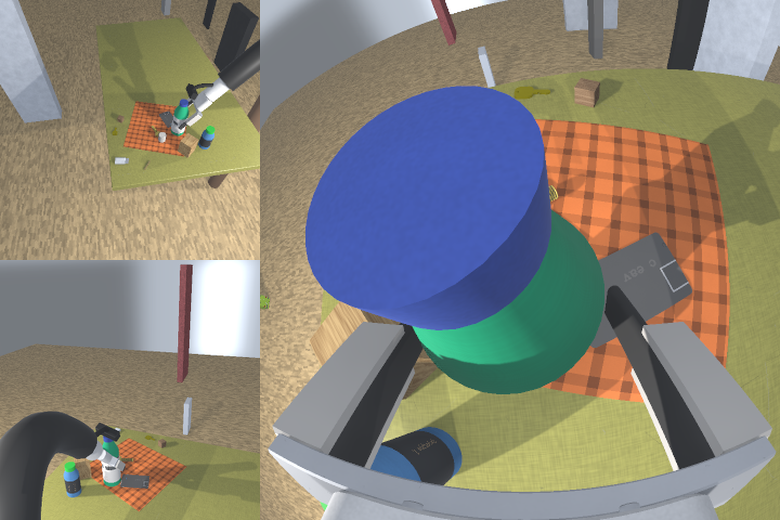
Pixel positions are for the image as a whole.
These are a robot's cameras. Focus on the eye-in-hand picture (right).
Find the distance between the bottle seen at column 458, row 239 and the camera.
Looks like 0.8 inches.
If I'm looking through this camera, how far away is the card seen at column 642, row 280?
Estimated at 7.0 inches.
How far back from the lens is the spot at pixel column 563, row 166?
Roughly 8.8 inches from the viewpoint.
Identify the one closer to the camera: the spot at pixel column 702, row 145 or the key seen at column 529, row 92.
The spot at pixel column 702, row 145 is nearer.
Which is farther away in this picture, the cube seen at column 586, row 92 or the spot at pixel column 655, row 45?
The spot at pixel column 655, row 45 is the farther one.
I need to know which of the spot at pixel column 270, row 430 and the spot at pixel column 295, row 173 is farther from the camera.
My answer is the spot at pixel column 295, row 173.
